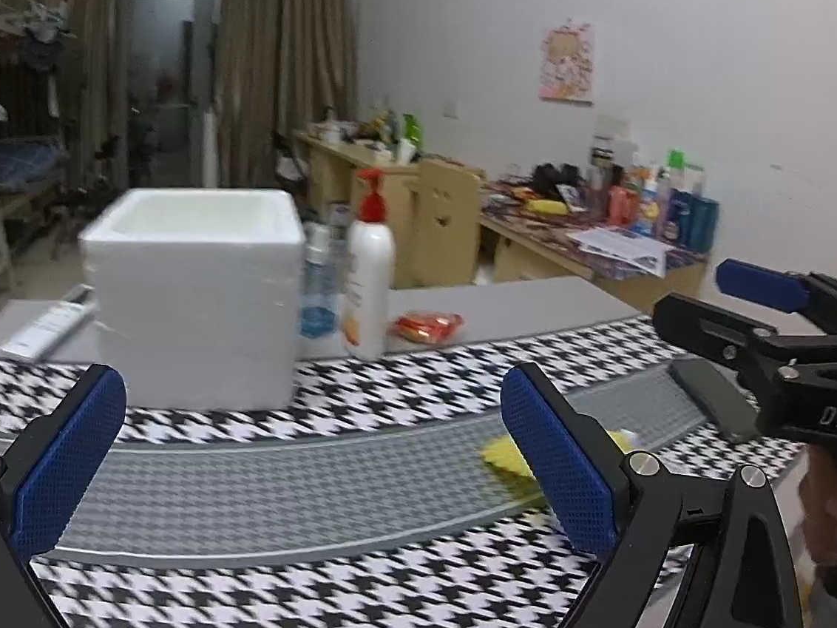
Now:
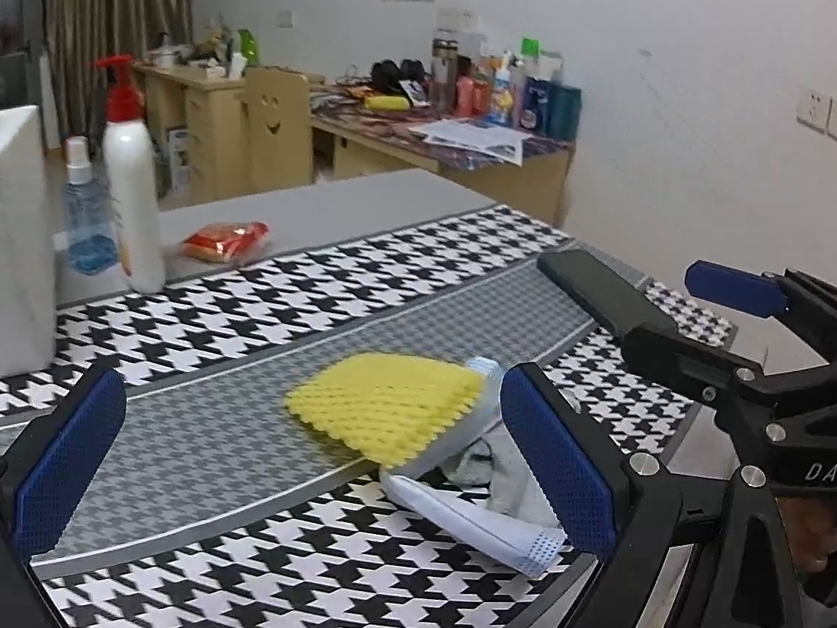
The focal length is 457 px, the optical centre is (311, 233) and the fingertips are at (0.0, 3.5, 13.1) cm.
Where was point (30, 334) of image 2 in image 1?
[280, 381]
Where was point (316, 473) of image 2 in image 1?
[502, 504]
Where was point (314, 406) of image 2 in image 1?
[502, 458]
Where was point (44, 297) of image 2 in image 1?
[291, 354]
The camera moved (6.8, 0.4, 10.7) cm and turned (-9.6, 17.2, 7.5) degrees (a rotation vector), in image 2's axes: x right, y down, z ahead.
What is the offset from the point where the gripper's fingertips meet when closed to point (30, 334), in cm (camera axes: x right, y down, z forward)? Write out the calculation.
In image 1: (280, 381)
Lens distortion: too large to triangulate
Depth ≈ 26.1 cm
Right of the camera ≈ -19.0 cm
Down from the camera ≈ 6.8 cm
From the fingertips = (right, down, depth) - fingertips = (-19.0, 6.8, 26.1) - (0.0, 3.5, 13.1) = (-19.0, 3.3, 13.0) cm
Between the fingers? no
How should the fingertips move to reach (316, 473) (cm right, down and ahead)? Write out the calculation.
In image 1: (502, 504)
Lens distortion: too large to triangulate
Depth ≈ 22.5 cm
Right of the camera ≈ 0.3 cm
Down from the camera ≈ 13.1 cm
From the fingertips = (right, down, depth) - fingertips = (0.3, 13.1, 22.5) - (0.0, 3.5, 13.1) = (0.3, 9.6, 9.4) cm
Between the fingers? no
